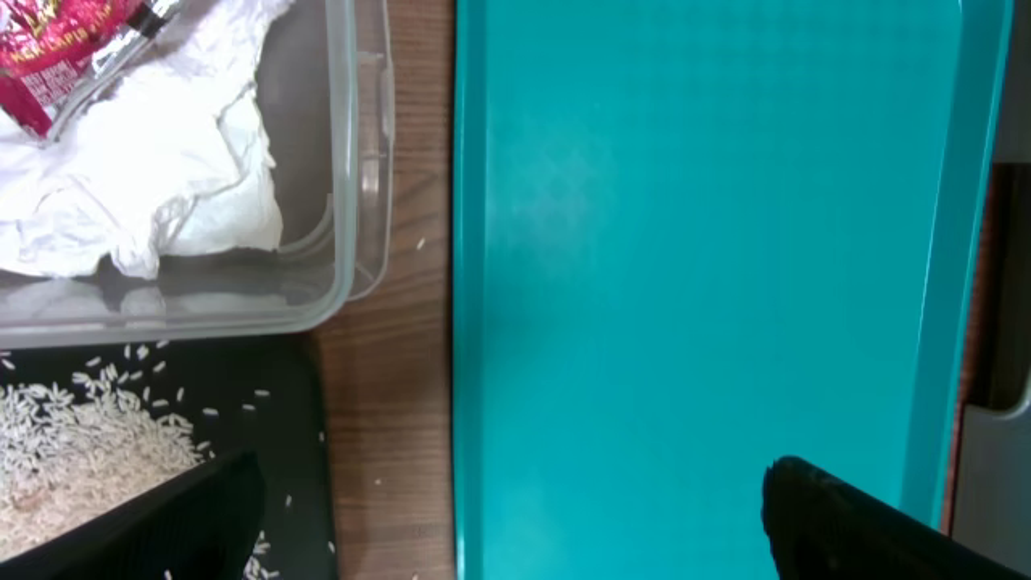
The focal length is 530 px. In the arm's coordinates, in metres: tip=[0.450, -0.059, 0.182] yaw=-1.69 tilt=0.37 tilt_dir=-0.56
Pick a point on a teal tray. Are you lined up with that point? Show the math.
Teal tray: at (725, 150)
Spot straight below the gripper: (457, 314)
Gap right in the image ~ 0.147 m
Gap up in the image ~ 0.088 m
Image right, in the arm's axes = (cos(yaw), sin(yaw)) = (cos(-1.69), sin(-1.69)) = (-0.119, -0.993)
Image up, in the arm's axes = (-sin(yaw), cos(yaw)) = (0.993, -0.119)
Move = gap right * image right + gap up * image up = 0.147 * (-0.119, -0.993) + 0.088 * (0.993, -0.119) = (0.070, -0.156) m
Target = tip + move = (0.450, -0.059) + (0.070, -0.156) = (0.520, -0.215) m
Distance to move = sqrt(0.070**2 + (-0.156)**2) = 0.171 m
Lined up (within 0.02 m)? 0.171 >= 0.02, so no
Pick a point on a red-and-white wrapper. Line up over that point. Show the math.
Red-and-white wrapper: at (73, 41)
Spot straight below the gripper: (457, 314)
Gap right in the image ~ -0.153 m
Gap up in the image ~ 0.118 m
Image right, in the arm's axes = (cos(yaw), sin(yaw)) = (cos(-1.69), sin(-1.69)) = (-0.119, -0.993)
Image up, in the arm's axes = (-sin(yaw), cos(yaw)) = (0.993, -0.119)
Move = gap right * image right + gap up * image up = -0.153 * (-0.119, -0.993) + 0.118 * (0.993, -0.119) = (0.135, 0.138) m
Target = tip + move = (0.450, -0.059) + (0.135, 0.138) = (0.585, 0.079) m
Distance to move = sqrt(0.135**2 + 0.138**2) = 0.193 m
Already lined up (within 0.02 m)? 0.193 >= 0.02, so no
